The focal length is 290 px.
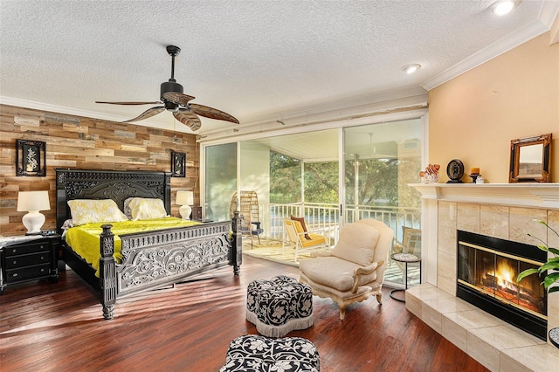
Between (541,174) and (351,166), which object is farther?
(351,166)

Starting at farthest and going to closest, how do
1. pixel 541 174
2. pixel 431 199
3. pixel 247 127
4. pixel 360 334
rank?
pixel 247 127, pixel 431 199, pixel 360 334, pixel 541 174

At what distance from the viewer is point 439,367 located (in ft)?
7.07

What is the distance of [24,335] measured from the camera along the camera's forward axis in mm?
2566

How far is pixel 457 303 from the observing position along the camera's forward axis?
9.22 ft

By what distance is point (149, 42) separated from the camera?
2406mm

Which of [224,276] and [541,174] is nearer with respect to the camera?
[541,174]

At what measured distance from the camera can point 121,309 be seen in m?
3.12

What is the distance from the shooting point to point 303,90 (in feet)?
12.2

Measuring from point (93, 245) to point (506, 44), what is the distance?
452 centimetres

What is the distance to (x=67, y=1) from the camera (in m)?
1.88

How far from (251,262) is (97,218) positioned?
2.57 m

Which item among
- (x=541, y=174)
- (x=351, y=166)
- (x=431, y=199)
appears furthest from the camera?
(x=351, y=166)

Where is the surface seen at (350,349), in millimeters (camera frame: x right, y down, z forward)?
(594, 1366, 2381)

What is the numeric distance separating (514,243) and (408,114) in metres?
1.86

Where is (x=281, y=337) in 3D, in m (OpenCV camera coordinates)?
(0.02, 1.36, 2.56)

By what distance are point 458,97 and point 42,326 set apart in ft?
15.5

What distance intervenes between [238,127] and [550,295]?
492 centimetres

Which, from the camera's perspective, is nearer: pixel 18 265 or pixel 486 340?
pixel 486 340

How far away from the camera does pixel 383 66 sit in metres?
2.95

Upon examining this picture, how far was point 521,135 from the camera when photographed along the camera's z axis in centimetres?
233

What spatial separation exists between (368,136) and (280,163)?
128 inches

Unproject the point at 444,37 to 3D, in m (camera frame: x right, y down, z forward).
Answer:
(1.35, -1.22, 2.34)
